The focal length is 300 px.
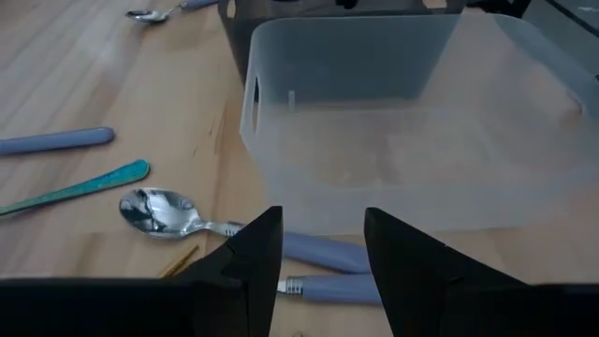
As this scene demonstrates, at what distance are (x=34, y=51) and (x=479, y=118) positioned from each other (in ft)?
1.651

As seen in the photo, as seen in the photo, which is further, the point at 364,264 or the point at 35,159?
the point at 35,159

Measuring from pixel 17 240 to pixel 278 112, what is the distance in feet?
0.695

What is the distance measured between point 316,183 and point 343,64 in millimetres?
104

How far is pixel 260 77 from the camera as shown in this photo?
0.229 metres

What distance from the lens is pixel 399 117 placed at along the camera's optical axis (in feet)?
0.905

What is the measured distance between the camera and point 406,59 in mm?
255

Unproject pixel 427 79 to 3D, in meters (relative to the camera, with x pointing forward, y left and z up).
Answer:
(0.275, -0.115, 0.084)

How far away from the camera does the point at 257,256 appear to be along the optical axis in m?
0.069

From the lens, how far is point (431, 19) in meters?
0.230

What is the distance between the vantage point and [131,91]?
1.013 ft

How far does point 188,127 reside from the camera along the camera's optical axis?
0.894 feet

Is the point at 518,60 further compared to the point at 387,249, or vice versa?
the point at 518,60

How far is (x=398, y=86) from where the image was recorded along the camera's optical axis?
0.905ft

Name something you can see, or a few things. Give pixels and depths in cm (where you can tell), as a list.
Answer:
- teal handle (85, 188): 22.6 cm
- clear tray (412, 123)
- silver spoon bowl (154, 211): 19.9 cm

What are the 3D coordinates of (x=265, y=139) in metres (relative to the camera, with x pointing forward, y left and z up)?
(0.259, 0.031, 0.027)

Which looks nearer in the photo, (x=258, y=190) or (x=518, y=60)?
(x=258, y=190)

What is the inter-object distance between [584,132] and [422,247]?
29.9 centimetres
